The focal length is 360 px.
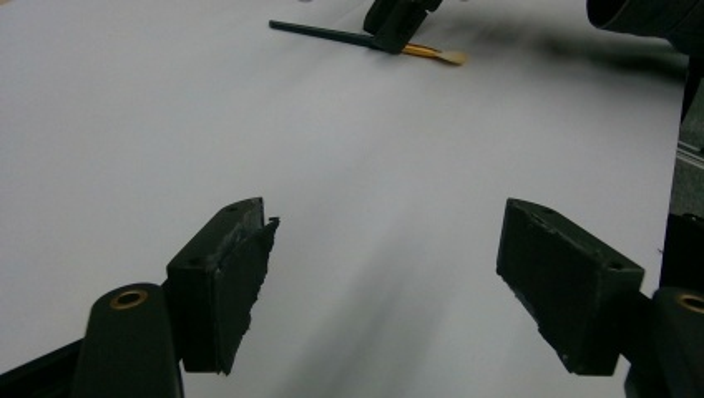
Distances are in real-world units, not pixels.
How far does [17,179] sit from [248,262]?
208 millimetres

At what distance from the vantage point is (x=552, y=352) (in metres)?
0.171

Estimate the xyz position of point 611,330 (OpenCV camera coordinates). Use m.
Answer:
(0.051, 0.026, 0.070)

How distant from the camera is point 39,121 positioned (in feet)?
0.752

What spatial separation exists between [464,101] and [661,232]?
147 millimetres

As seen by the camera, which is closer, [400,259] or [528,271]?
[528,271]

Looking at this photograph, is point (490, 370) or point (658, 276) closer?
point (490, 370)

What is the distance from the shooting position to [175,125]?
0.235m

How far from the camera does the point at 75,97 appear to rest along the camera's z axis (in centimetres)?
24.3

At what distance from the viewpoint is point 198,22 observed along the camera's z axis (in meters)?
0.300

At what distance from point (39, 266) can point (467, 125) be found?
26.2cm

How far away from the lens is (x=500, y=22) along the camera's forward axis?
33.0cm

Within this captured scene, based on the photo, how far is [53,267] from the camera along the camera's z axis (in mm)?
178

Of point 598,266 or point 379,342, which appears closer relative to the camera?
point 598,266

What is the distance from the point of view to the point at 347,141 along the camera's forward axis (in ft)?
0.776

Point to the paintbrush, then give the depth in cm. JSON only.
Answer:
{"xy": [332, 33], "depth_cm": 29.5}

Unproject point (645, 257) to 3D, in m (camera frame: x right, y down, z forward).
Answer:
(0.166, 0.033, 0.203)

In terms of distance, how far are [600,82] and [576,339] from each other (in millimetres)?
294
